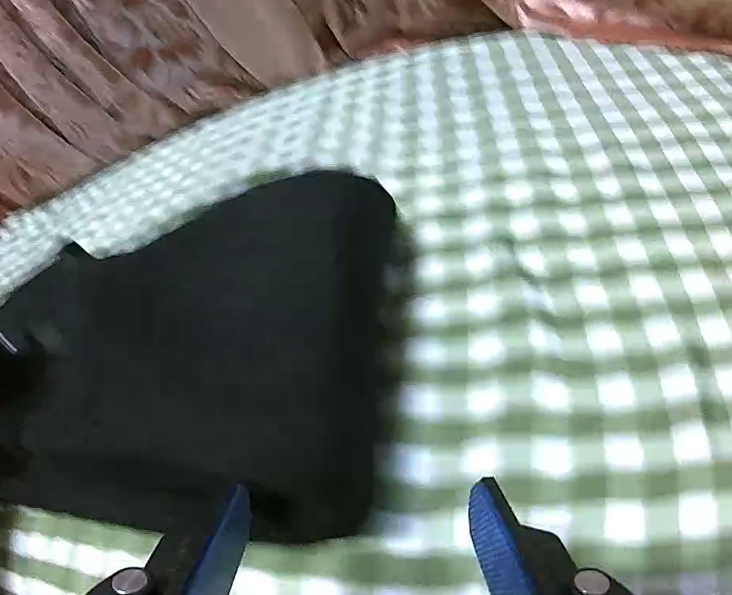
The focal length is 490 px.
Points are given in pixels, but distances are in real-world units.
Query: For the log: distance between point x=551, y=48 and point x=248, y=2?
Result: 30.9 cm
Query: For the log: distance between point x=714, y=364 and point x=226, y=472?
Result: 22.4 cm
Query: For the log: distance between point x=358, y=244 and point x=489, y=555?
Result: 17.8 cm
